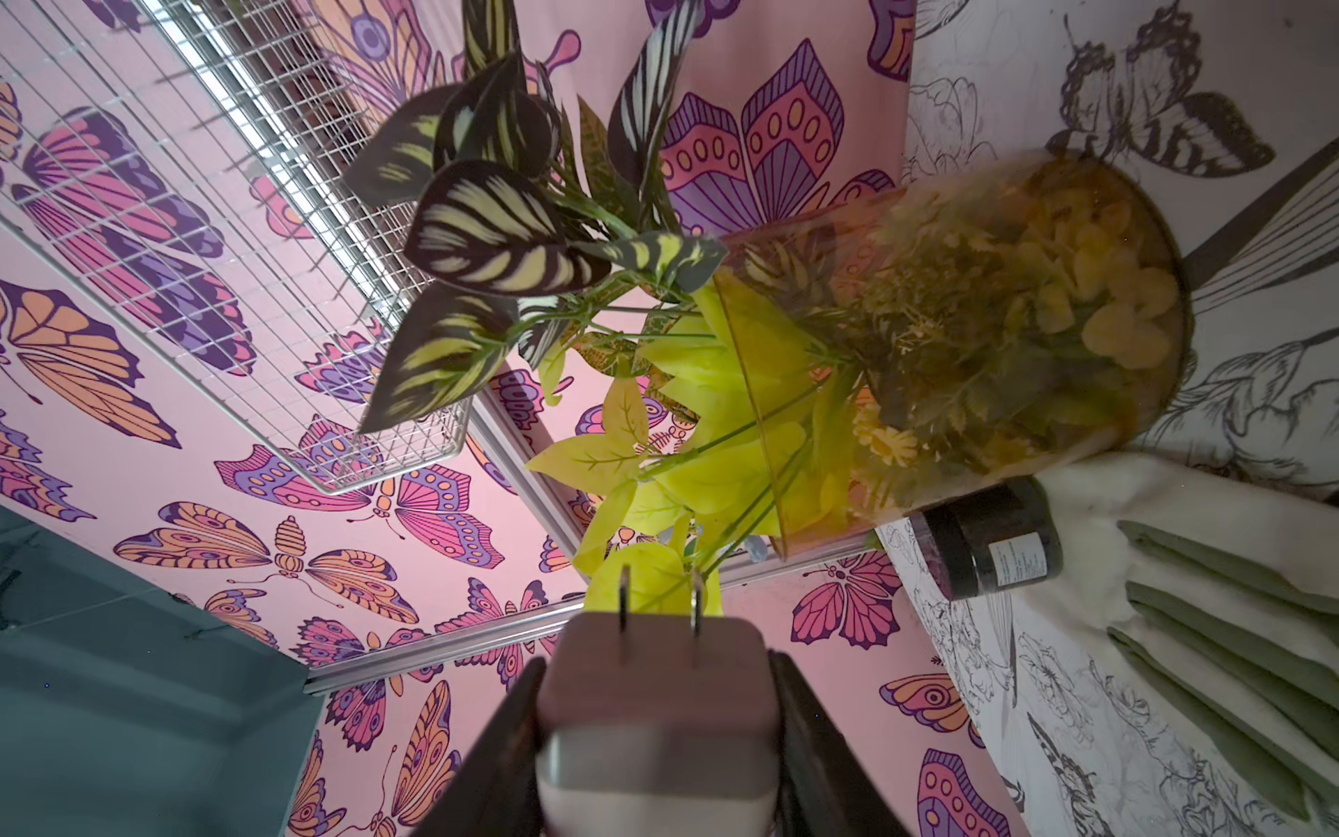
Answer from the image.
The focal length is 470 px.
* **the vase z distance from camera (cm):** 18.8
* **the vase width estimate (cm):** 16.5
